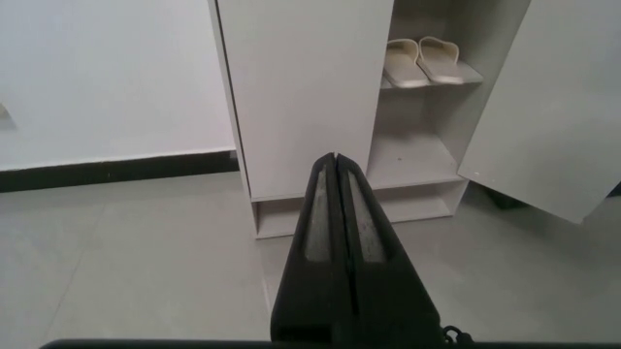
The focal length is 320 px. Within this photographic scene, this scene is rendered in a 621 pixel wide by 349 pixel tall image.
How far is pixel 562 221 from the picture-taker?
2.911ft

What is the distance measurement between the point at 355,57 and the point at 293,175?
10.78 inches

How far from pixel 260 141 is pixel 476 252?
2.060 feet

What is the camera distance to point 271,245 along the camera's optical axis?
0.821 m

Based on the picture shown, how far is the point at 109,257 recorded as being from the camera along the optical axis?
79.4 cm

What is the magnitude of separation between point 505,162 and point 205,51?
74.4 centimetres

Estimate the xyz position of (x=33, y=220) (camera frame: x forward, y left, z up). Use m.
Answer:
(0.872, 0.764, -0.117)

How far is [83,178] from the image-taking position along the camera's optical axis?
3.118 feet

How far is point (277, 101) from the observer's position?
0.554m

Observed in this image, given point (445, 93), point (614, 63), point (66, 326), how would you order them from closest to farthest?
1. point (614, 63)
2. point (66, 326)
3. point (445, 93)

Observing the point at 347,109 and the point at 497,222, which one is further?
the point at 497,222

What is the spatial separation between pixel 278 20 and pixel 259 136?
8.17 inches

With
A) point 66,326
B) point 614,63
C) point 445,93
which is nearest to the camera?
point 614,63

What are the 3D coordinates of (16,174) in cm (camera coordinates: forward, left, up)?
(91.0, 84.5, 1.3)

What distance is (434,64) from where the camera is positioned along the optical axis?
0.694 meters

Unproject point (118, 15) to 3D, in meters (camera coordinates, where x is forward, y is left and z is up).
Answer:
(0.689, 0.416, 0.359)

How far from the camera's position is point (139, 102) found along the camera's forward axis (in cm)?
82.9

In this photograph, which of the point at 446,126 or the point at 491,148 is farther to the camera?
the point at 446,126

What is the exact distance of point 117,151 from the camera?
916 mm

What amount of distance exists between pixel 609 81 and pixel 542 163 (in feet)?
0.599

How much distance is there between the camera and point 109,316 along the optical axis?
0.691 metres

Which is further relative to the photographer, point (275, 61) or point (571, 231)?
point (571, 231)

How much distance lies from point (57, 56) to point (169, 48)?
25.0cm
